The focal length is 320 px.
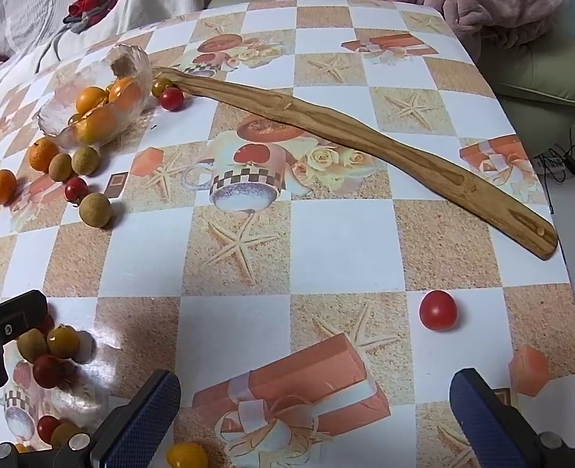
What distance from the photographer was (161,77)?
0.27 meters

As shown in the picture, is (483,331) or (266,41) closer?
(483,331)

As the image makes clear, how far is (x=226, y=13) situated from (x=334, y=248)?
0.37 metres

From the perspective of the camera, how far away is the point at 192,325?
17.4cm

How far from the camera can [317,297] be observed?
6.91 inches

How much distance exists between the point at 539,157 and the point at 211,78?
3.845 feet

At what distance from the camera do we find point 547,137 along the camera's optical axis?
23.86 inches

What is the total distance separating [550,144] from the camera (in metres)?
0.64

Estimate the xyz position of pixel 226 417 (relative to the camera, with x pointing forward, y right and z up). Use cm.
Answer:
(14.7, -3.4, -9.5)

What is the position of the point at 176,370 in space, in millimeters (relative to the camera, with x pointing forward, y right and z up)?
(162, -64, -74)

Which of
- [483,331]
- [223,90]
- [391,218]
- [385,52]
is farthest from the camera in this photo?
[385,52]

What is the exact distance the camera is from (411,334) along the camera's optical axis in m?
0.16

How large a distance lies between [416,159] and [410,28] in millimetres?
239

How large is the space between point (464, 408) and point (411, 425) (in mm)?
69

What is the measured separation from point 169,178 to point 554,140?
0.91m

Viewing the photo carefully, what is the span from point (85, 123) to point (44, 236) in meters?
0.10

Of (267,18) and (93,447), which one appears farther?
(267,18)

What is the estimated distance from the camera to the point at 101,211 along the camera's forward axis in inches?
8.03

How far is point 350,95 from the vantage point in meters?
0.26

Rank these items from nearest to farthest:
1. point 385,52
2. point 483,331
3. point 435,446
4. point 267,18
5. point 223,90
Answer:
point 435,446
point 483,331
point 223,90
point 385,52
point 267,18

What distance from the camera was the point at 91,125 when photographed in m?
0.23

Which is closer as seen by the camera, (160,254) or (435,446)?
(435,446)

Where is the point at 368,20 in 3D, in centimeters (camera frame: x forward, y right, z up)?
(32.6, 9.2, 27.0)
